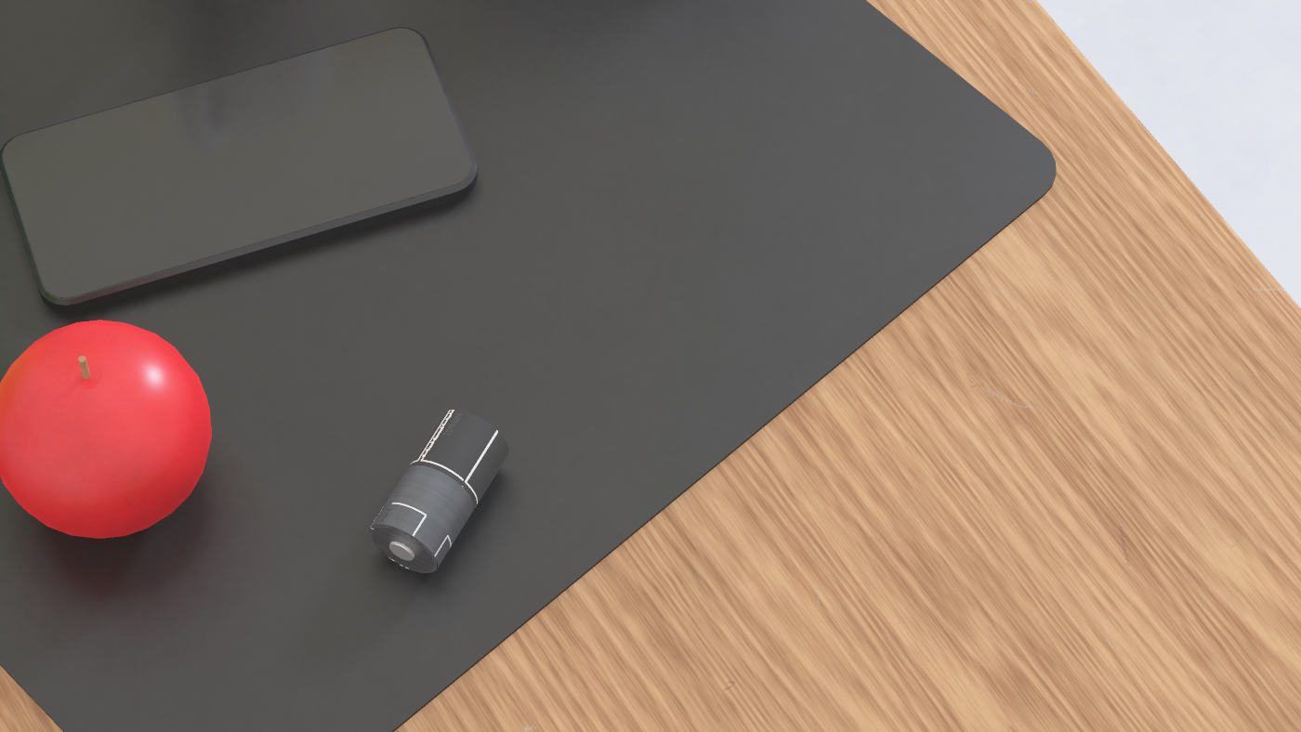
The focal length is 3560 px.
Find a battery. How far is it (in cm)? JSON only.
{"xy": [439, 491], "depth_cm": 117.3}
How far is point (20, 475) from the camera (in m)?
1.153
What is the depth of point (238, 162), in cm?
126.6
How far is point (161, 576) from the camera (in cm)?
118.6
